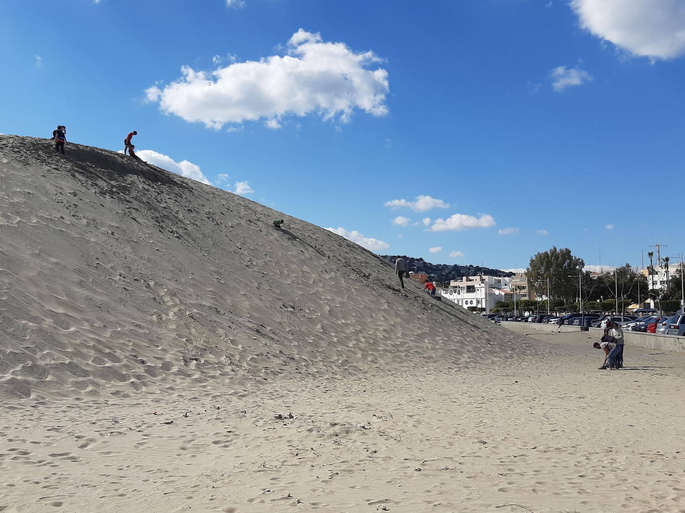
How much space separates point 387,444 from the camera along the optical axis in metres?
6.79

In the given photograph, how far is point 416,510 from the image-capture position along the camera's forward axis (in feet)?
14.9

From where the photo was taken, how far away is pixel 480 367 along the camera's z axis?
16688mm

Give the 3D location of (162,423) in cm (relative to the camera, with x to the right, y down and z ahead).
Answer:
(-258, 240, 768)

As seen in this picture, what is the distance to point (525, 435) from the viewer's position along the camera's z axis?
24.1 ft

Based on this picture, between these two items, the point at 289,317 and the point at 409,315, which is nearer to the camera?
the point at 289,317

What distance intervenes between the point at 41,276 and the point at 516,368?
1382 centimetres

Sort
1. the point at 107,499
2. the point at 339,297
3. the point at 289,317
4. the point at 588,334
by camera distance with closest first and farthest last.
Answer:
the point at 107,499
the point at 289,317
the point at 339,297
the point at 588,334

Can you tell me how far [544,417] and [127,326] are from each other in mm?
9314

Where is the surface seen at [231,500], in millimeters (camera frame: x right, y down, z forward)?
(-972, 2137, 4699)

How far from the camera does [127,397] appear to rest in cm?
950

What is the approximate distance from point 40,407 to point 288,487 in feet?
17.0

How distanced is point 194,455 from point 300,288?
45.3 feet

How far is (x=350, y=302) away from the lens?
2022 cm

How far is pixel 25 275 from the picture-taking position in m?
12.9

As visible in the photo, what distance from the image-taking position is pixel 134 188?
21516 mm

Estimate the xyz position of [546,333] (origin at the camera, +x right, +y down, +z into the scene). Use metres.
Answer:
(15.09, 5.74, 39.69)

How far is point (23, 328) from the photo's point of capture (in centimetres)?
1087

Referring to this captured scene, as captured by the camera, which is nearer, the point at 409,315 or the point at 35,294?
the point at 35,294

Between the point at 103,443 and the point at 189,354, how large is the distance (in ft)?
19.3

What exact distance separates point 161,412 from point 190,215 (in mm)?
14503

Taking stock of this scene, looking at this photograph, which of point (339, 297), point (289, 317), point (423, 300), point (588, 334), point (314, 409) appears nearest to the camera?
point (314, 409)

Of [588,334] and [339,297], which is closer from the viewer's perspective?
[339,297]
